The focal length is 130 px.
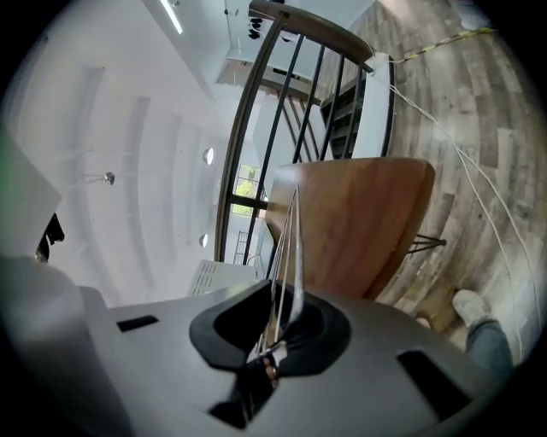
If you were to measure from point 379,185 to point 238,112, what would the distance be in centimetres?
79.1

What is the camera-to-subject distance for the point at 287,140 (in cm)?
191.2

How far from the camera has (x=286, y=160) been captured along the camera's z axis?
198.4cm

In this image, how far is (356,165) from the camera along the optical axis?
0.423ft

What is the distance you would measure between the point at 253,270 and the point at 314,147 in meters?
2.177

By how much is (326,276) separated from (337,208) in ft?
0.297

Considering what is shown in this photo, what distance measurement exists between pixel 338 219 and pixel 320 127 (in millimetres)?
2403

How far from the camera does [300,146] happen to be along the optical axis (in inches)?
28.83

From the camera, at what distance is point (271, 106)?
1.758m

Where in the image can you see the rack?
(286, 247)

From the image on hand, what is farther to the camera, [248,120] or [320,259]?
[248,120]

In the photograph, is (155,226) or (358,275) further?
(155,226)

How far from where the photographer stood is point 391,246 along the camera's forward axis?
3.13 inches

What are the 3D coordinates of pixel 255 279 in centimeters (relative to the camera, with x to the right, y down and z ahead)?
(-7.0, 25.8, 48.4)

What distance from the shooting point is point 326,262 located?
156 mm

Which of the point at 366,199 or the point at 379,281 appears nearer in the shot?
the point at 379,281

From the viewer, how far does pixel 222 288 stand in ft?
1.320

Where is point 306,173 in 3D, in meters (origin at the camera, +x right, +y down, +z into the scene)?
(0.070, -0.090, 0.261)
